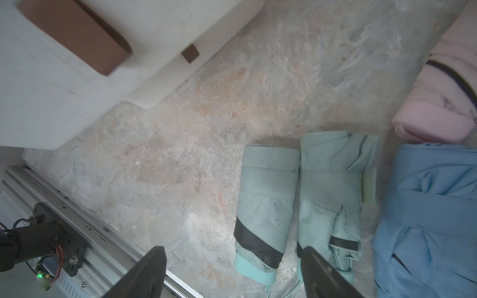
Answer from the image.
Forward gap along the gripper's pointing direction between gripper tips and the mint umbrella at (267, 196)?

10.1 cm.

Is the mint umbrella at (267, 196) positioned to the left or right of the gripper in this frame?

Right.

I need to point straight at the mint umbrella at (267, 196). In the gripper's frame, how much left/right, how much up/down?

Right 4.2 cm, down 4.4 cm.

